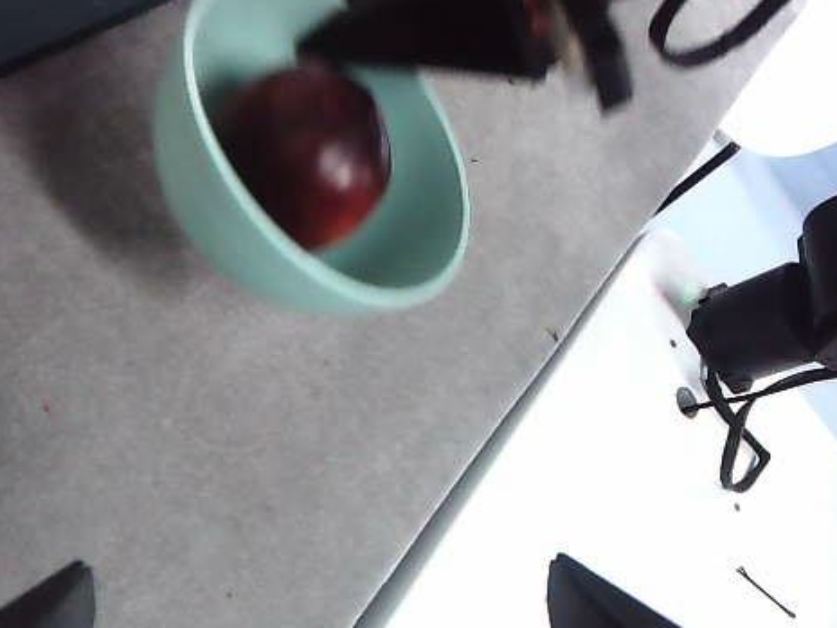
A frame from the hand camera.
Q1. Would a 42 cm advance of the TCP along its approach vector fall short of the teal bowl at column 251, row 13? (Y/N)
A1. N

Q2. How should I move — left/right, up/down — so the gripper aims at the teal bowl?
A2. 2.7 cm to the left; 9.3 cm up

